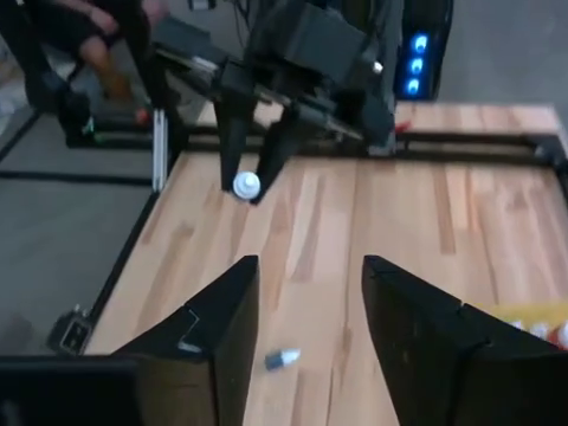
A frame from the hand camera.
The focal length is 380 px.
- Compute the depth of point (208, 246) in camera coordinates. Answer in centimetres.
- The camera is 66.5 centimetres from point (208, 246).
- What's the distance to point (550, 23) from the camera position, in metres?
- 2.644 metres.
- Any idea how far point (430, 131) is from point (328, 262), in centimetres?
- Roughly 35.9 centimetres.
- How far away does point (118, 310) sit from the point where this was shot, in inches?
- Estimated at 23.7 inches.
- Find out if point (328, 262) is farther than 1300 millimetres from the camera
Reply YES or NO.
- NO
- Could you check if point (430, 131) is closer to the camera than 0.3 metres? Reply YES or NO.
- NO
